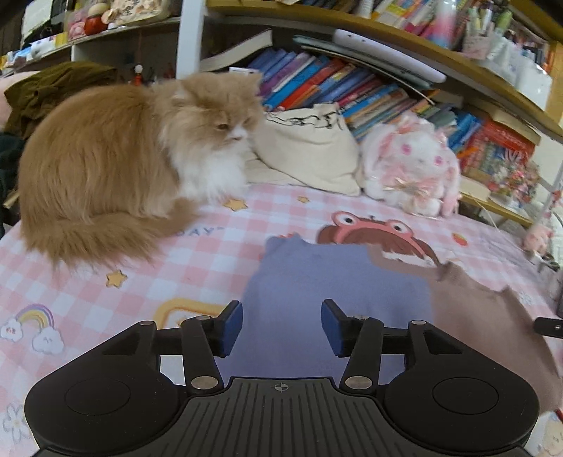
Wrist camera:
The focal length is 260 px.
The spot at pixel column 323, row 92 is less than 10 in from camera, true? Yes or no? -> no
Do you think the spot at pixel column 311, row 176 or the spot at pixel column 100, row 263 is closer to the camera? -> the spot at pixel column 100, row 263
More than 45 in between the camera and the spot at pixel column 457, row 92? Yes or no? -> no
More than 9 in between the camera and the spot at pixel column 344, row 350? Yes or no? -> no
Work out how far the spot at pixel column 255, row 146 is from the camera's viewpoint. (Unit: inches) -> approximately 17.7 in
